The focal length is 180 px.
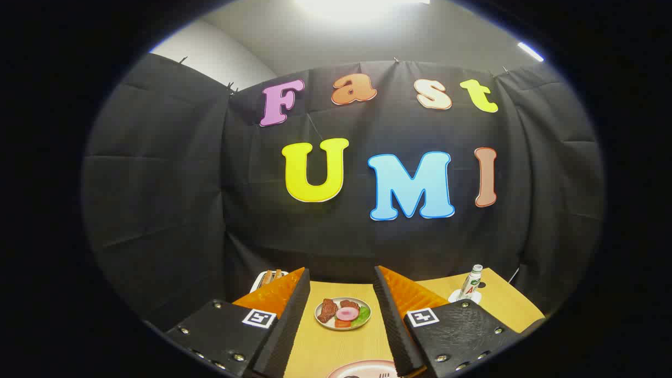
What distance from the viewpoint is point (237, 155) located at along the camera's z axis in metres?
0.89

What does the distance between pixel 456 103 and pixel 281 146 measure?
932mm

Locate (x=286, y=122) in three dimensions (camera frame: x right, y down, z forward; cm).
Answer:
(-26.3, -40.1, 86.6)

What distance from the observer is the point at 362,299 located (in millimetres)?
611

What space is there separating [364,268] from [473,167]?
0.74 metres

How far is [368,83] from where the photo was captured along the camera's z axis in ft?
2.54

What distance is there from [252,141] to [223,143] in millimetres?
222

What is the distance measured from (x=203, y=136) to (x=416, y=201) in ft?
3.73

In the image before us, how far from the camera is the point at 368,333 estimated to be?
1.283ft

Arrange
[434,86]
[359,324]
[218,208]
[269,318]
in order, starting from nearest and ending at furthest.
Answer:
1. [269,318]
2. [359,324]
3. [434,86]
4. [218,208]

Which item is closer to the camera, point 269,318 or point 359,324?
point 269,318

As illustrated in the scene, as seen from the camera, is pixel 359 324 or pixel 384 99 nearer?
pixel 359 324

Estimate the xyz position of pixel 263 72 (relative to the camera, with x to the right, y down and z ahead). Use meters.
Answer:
(-0.695, -1.263, 1.245)

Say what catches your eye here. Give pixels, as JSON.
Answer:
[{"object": "round pink plate", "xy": [340, 376]}]

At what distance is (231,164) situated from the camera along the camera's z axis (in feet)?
2.93

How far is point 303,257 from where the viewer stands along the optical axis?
0.80 meters

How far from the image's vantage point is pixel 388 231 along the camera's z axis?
28.65 inches

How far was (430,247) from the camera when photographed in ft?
2.28
